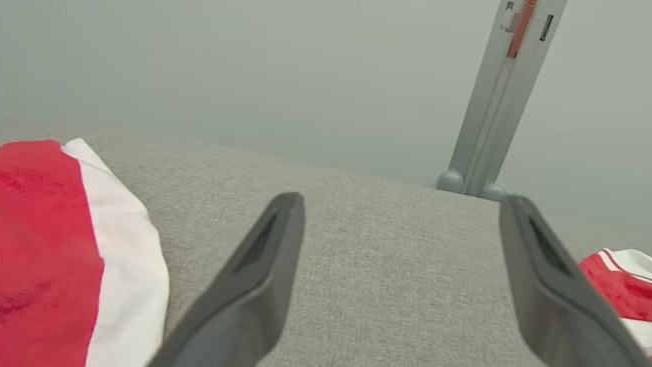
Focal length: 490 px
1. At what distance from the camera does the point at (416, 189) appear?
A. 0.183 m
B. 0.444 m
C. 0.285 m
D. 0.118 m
B. 0.444 m
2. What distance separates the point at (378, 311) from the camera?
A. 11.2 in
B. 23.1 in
A. 11.2 in
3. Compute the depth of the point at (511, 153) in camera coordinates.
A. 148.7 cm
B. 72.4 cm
B. 72.4 cm
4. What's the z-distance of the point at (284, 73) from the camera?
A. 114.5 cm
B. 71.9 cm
B. 71.9 cm
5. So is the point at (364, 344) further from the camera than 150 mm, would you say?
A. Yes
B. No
A. Yes
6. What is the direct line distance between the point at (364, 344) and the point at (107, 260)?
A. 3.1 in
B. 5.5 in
B. 5.5 in
